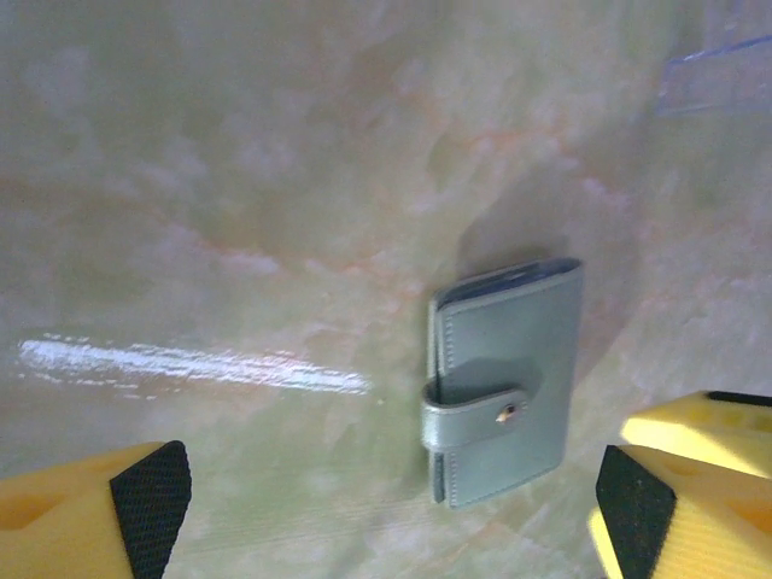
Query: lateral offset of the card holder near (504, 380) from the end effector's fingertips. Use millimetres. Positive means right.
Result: +46
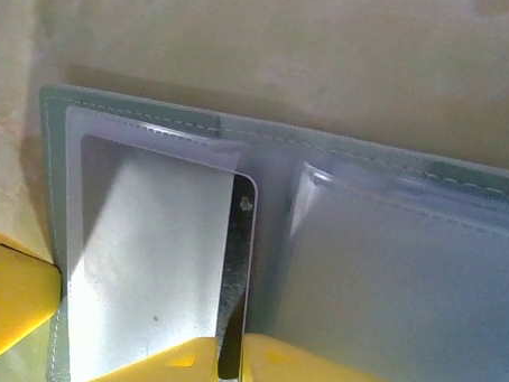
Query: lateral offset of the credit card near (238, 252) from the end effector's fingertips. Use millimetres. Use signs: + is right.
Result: +2
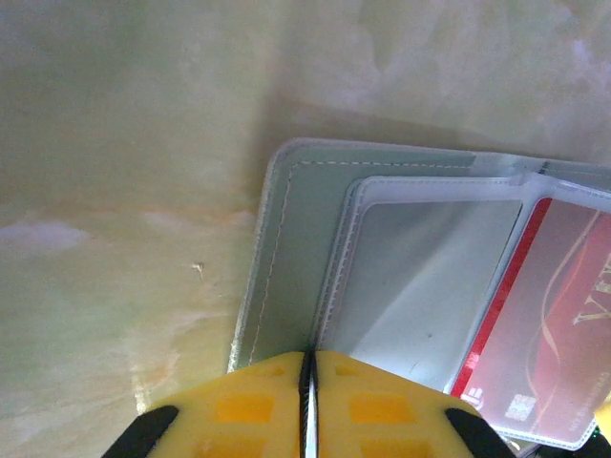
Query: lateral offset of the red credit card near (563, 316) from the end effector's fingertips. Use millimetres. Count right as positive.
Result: +83
